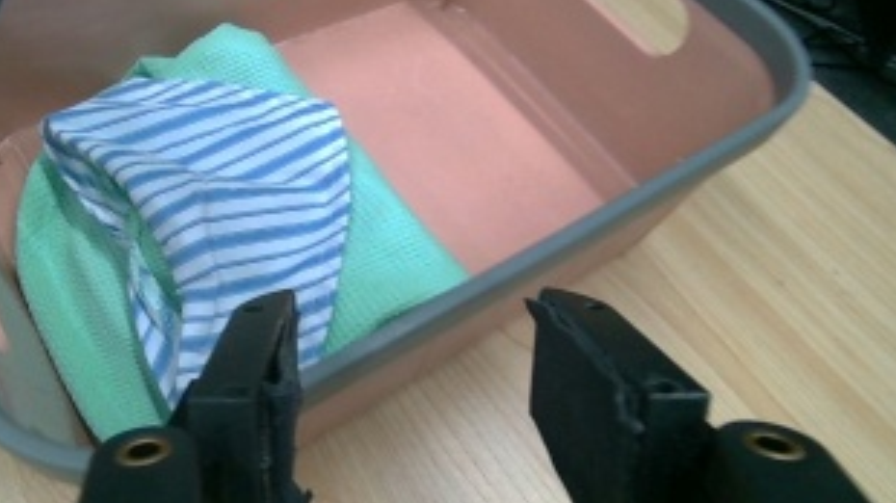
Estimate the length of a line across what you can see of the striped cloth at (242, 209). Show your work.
Physical size ≈ 8.6 cm
Edge pixels: (130, 263), (344, 161)
Size in pixels = sqrt((344 - 130)^2 + (263 - 161)^2) = 237 px
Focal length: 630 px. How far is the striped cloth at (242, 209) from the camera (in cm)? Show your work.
Distance = focal length * physical size / size in pixels = 630 * 8.6 / 237 = 22.9 cm
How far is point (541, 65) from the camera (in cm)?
30.1
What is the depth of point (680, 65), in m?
0.246
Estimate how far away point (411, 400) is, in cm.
22.9
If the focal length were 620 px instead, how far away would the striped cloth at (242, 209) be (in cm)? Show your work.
Distance = focal length * physical size / size in pixels = 620 * 8.6 / 237 = 22.5 cm
